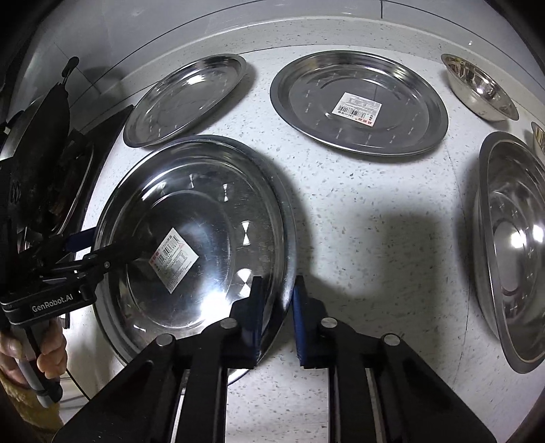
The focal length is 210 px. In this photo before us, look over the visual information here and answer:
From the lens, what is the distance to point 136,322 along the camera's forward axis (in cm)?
14.7

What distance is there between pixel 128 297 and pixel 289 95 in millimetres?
271

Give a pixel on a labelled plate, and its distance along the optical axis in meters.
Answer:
(358, 105), 0.178 meters

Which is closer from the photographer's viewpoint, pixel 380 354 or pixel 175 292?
pixel 380 354

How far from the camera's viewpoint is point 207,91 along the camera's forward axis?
24.2 centimetres

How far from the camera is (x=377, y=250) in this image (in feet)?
0.45

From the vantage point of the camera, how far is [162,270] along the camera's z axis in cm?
16.3

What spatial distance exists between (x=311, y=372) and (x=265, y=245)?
98 millimetres

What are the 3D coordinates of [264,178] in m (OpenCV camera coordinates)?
(-0.006, -0.037, 0.148)

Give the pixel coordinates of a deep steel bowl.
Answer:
[514,245]

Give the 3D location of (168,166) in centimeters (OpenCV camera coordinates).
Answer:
(-10.6, -6.4, 18.7)

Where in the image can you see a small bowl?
(480, 91)

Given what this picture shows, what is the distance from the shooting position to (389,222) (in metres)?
0.14

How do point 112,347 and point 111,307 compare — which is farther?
point 111,307

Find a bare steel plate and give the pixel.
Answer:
(184,99)

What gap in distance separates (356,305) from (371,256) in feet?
0.12

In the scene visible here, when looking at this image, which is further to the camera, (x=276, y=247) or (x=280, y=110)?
(x=280, y=110)

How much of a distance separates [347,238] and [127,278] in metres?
0.20

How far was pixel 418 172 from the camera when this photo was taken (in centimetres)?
14.5

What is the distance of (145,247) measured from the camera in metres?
0.17

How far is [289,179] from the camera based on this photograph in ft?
0.55
